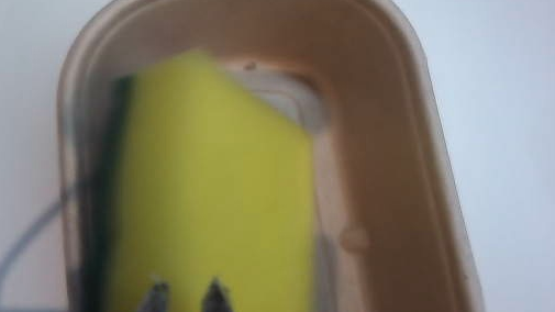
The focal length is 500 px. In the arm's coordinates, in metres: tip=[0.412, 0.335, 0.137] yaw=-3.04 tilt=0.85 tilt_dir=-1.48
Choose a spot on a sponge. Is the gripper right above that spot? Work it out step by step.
Sponge: pixel (208, 199)
Going straight down, the gripper lands at: (197, 280)
Error right in the image ≈ 0.002 m
Error up in the image ≈ 0.022 m
Image right, in the arm's axes = (cos(yaw), sin(yaw)) = (cos(-3.04), sin(-3.04)) = (-0.995, -0.101)
Image up, in the arm's axes = (-sin(yaw), cos(yaw)) = (0.101, -0.995)
Move = error right × image right + error up × image up = 0.002 × (-0.995, -0.101) + 0.022 × (0.101, -0.995) = (0.000, -0.022) m
Target = tip + move = (0.412, 0.335) + (0.000, -0.022) = (0.412, 0.313) m
Distance to move = √(0.000² + (-0.022)²) = 0.022 m
Lined up (within 0.02 m)? 0.022 ≥ 0.02, so no
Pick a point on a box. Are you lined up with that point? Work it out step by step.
Box: pixel (402, 121)
Going straight down, the gripper lands at: (197, 280)
Error right in the image ≈ 0.063 m
Error up in the image ≈ 0.049 m
Image right, in the arm's axes = (cos(yaw), sin(yaw)) = (cos(-3.04), sin(-3.04)) = (-0.995, -0.101)
Image up, in the arm's axes = (-sin(yaw), cos(yaw)) = (0.101, -0.995)
Move = error right × image right + error up × image up = 0.063 × (-0.995, -0.101) + 0.049 × (0.101, -0.995) = (-0.058, -0.055) m
Target = tip + move = (0.412, 0.335) + (-0.058, -0.055) = (0.354, 0.280) m
Distance to move = √((-0.058)² + (-0.055)²) = 0.080 m
Lined up (within 0.02 m)? 0.080 ≥ 0.02, so no
